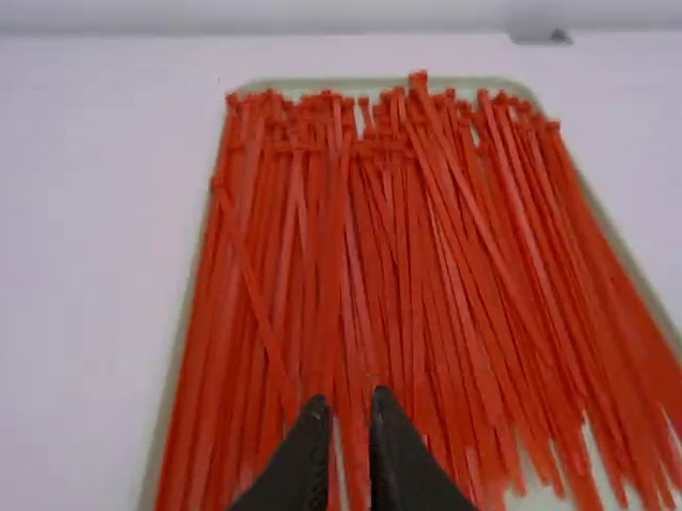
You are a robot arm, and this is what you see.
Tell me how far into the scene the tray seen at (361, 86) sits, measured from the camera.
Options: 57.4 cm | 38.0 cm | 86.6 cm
38.0 cm
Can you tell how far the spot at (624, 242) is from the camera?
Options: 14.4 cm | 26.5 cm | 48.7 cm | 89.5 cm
26.5 cm
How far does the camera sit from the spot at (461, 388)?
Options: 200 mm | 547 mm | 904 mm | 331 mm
200 mm
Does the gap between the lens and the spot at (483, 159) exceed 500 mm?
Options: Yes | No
No
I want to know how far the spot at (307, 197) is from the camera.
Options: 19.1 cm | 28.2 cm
28.2 cm
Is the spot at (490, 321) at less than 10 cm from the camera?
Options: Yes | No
No
